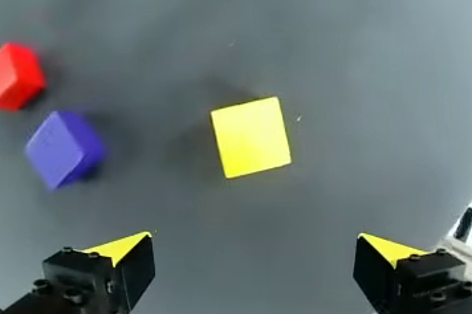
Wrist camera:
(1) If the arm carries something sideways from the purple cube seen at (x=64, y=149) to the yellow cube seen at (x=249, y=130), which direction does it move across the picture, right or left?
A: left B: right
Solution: B
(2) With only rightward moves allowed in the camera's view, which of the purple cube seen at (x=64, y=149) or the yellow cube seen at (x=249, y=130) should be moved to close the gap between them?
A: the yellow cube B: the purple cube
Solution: B
